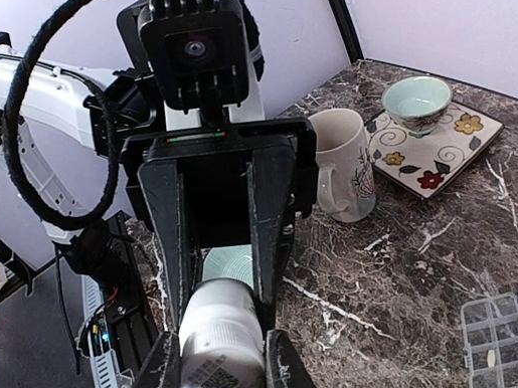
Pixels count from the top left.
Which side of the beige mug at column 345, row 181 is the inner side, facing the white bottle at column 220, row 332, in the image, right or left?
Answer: left
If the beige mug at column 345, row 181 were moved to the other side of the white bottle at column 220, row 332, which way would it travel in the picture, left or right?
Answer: left
